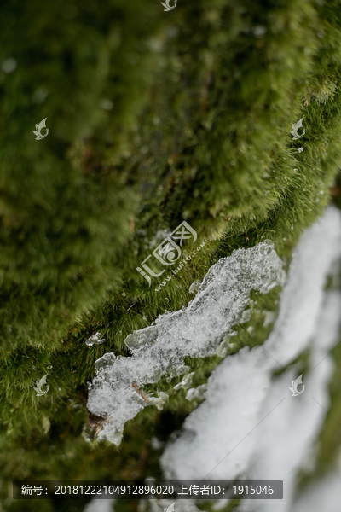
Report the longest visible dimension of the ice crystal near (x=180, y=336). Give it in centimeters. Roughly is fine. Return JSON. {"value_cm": 11}
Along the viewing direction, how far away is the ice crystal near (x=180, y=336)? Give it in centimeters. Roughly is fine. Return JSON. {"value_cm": 16}
